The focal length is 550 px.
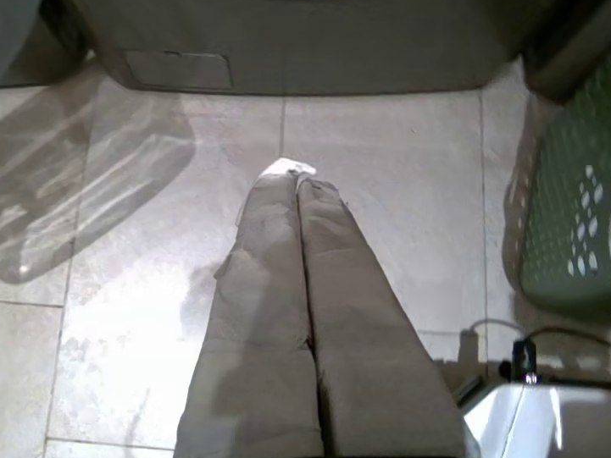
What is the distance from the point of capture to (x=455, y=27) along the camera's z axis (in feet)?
2.441

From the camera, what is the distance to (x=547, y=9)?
2.384ft

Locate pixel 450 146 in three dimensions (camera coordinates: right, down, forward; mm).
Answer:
(230, -133, 923)

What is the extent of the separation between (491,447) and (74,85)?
2.675 feet

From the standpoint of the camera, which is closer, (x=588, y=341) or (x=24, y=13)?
(x=24, y=13)

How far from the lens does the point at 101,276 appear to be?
0.852 m

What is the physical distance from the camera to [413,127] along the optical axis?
3.039 feet

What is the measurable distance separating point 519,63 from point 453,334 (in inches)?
18.16

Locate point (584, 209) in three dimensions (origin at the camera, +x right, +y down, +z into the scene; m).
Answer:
(0.314, -0.023, 0.666)

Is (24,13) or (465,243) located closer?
(24,13)

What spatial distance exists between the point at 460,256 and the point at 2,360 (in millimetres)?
726

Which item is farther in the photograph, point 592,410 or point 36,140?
point 36,140

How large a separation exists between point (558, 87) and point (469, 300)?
359 mm

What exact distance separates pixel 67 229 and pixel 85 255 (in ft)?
0.177

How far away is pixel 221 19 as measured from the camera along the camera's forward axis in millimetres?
702

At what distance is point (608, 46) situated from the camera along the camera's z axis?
782mm

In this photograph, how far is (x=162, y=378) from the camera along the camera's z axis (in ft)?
2.702

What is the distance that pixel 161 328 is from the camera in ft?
2.751

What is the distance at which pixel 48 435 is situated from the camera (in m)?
0.797

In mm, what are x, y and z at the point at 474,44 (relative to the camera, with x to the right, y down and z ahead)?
(230, -256, 791)

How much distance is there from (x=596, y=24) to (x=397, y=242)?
0.390m
